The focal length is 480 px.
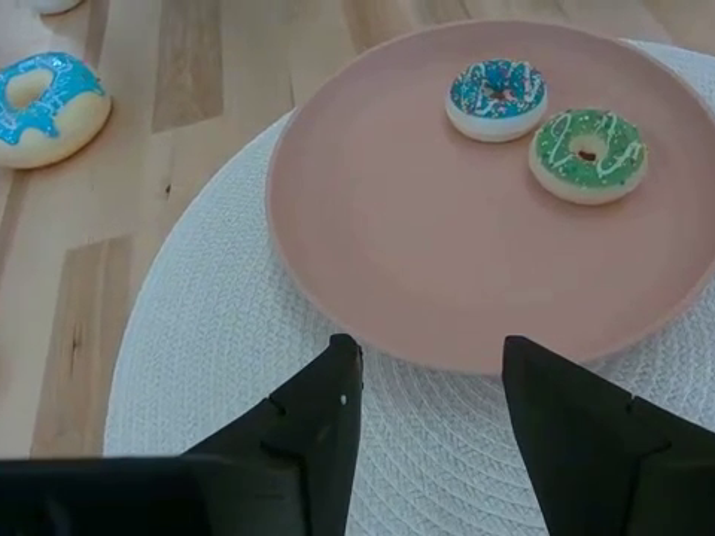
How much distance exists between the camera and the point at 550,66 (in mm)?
245

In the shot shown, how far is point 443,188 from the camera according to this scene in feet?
0.749

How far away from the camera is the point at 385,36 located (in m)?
0.308

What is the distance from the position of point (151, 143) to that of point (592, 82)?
24.9 cm

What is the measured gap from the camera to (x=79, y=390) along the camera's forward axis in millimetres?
217

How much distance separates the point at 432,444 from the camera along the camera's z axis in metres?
0.176

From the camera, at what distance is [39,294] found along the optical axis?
250 millimetres

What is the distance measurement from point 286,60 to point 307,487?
0.301 meters

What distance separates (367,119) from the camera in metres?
0.253

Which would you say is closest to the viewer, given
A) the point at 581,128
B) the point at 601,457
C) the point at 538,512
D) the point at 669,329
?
the point at 601,457

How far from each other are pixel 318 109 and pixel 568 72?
12.9 centimetres

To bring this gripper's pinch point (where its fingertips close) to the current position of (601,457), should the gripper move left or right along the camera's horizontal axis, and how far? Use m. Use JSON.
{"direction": "right", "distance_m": 0.017}

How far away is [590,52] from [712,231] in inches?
4.51

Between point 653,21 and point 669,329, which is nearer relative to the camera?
point 669,329

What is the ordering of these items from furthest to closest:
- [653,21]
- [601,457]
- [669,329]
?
[653,21] → [669,329] → [601,457]

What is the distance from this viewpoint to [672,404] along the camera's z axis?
167 millimetres

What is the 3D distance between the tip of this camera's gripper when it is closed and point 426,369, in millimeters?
86

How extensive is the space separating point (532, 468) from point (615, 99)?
206 millimetres

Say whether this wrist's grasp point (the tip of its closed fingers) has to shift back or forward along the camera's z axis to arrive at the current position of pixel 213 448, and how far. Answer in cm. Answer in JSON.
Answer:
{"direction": "back", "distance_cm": 4.8}

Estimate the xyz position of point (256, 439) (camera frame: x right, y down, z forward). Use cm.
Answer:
(-1.3, 2.2, 6.2)

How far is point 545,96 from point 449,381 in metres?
0.145

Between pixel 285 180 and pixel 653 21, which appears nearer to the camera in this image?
pixel 285 180

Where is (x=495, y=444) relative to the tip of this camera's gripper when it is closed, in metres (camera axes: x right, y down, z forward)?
(0.034, 0.045, 0.064)

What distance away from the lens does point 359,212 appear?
8.97 inches

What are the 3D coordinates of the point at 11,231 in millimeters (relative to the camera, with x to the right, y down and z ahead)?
(-192, -20, 277)

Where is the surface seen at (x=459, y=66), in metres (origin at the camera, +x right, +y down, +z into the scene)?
(0.056, -0.109, 0.259)

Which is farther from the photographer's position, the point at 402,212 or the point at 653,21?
the point at 653,21
